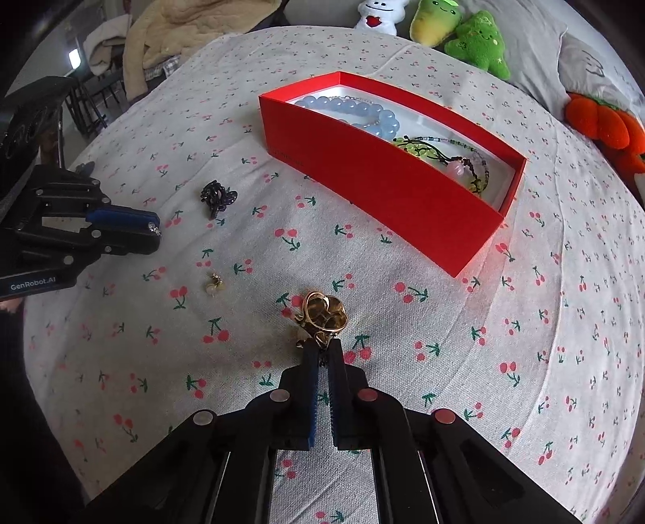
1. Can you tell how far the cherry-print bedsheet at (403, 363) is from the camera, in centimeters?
11.5 centimeters
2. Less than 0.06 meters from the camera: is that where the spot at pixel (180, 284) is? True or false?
false
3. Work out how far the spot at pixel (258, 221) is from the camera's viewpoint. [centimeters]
15.4 centimeters
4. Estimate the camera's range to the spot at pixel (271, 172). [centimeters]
17.4 centimeters
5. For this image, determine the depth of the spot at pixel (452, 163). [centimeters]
12.6 centimeters
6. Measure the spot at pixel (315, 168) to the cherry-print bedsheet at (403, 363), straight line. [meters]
0.135 meters
